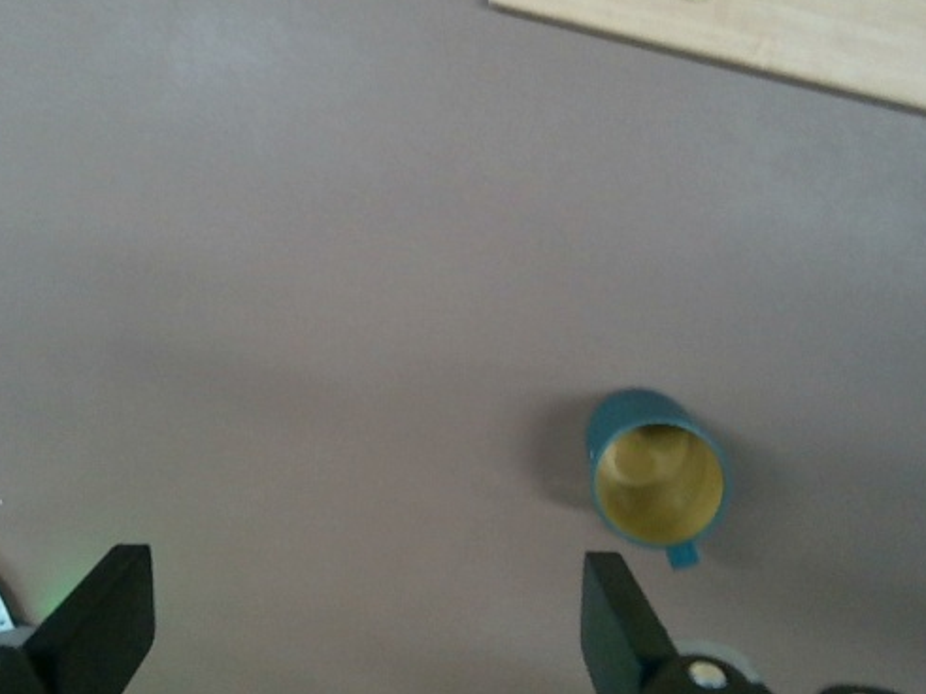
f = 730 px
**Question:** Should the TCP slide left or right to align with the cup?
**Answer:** For the cup, it's right.

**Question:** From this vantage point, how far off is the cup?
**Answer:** Roughly 521 millimeters.

